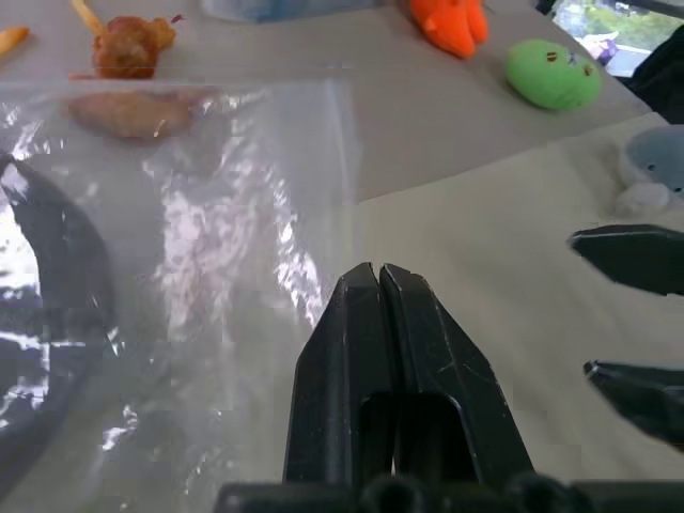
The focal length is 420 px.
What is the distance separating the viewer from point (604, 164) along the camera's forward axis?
0.385 m

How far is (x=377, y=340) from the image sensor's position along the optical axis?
2.64 inches

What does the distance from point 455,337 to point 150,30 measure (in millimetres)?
299

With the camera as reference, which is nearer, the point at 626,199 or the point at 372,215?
the point at 372,215

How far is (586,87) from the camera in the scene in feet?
1.308

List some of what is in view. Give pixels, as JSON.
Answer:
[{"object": "cap", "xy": [49, 322]}]

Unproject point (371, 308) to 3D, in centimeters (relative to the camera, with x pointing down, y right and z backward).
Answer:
(0.9, 0.5, -7.4)

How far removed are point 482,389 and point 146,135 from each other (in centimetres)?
23.8

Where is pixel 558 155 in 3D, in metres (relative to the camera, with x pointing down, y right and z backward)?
(-0.090, 0.191, -0.368)

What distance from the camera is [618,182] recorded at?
0.376 m

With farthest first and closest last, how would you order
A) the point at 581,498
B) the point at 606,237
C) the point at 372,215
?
the point at 372,215 → the point at 606,237 → the point at 581,498

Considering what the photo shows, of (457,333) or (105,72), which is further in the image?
(105,72)

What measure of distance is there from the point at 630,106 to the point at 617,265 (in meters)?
0.403

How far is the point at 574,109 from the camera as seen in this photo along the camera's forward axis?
427 mm

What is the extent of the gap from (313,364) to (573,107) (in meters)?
0.446

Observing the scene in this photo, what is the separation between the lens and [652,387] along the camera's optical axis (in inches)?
4.80

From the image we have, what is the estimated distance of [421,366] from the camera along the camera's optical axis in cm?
6.3

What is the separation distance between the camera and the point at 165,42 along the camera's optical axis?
0.286m
